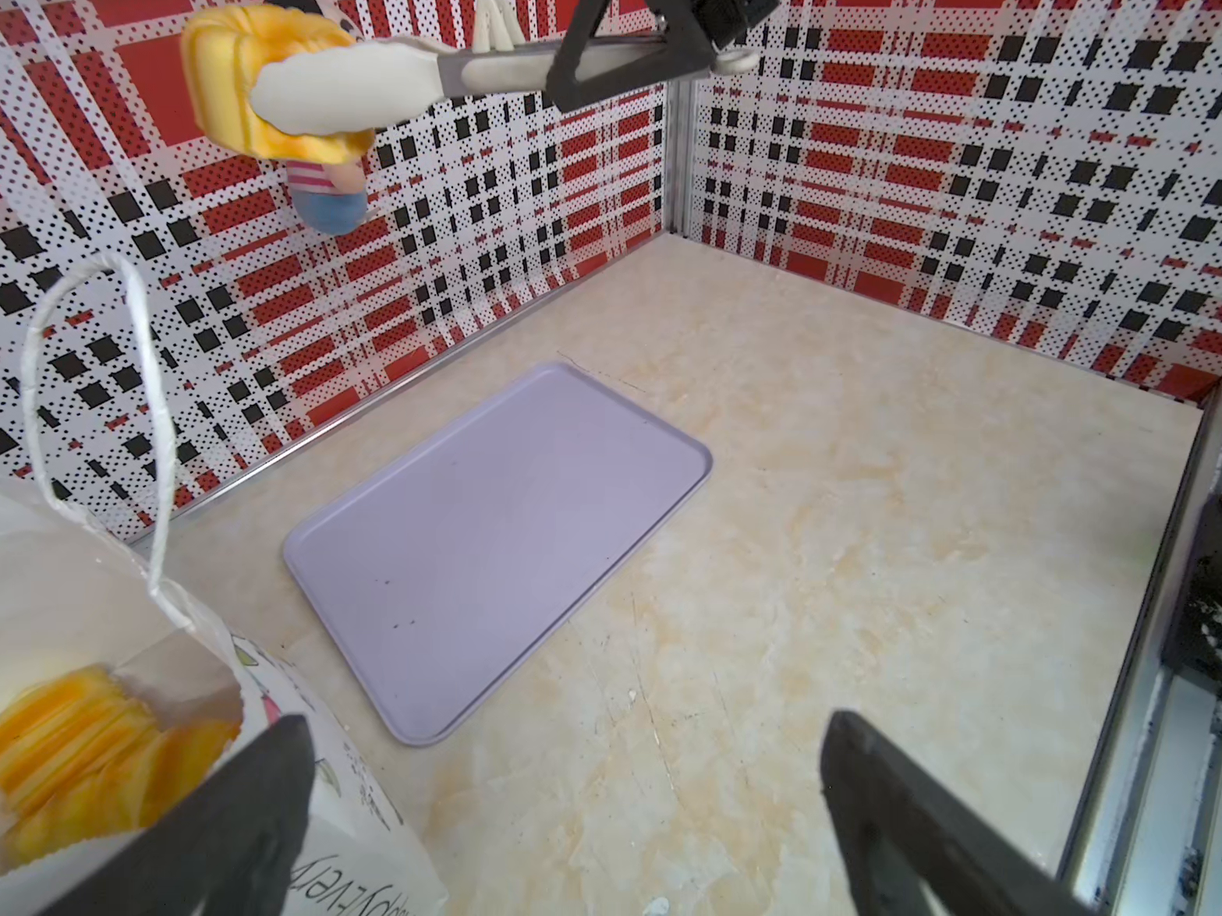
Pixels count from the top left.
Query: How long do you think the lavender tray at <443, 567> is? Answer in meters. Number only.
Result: 0.381
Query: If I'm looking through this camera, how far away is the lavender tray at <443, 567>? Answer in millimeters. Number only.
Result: 489
